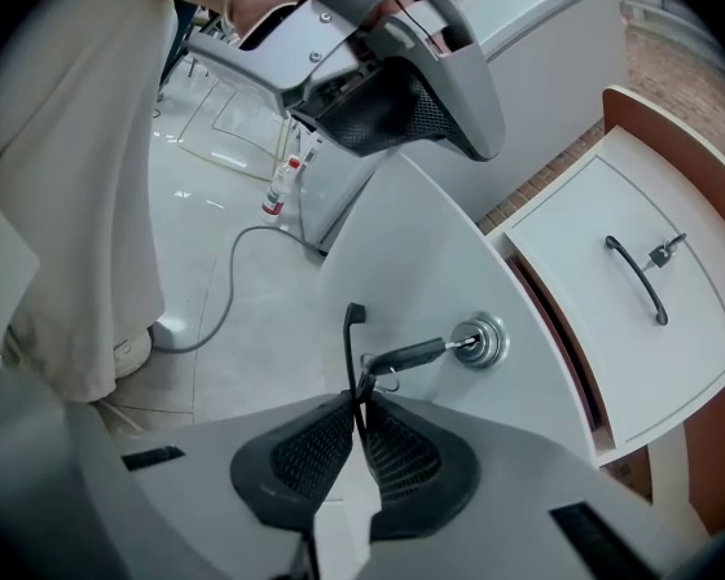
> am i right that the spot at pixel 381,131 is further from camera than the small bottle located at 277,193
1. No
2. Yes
1
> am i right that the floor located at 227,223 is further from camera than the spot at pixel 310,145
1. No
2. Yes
1
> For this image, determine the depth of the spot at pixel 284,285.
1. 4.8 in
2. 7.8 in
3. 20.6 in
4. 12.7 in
3
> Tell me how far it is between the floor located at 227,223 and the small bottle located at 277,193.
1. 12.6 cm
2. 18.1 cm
2
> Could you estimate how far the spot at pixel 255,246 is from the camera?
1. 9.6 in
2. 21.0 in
2
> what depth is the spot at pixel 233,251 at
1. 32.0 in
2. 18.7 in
2
